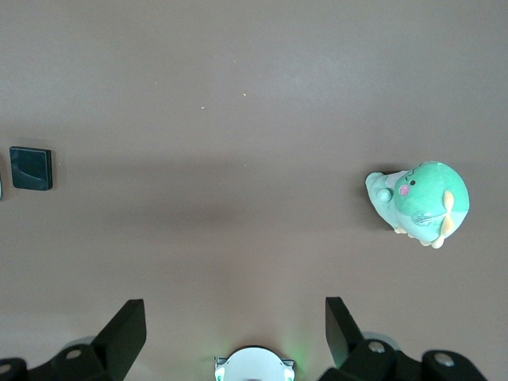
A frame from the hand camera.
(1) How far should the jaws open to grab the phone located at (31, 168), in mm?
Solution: about 78 millimeters
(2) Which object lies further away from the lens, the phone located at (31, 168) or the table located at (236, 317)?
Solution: the table
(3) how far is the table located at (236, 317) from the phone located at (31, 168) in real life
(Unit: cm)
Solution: about 53.2 centimeters
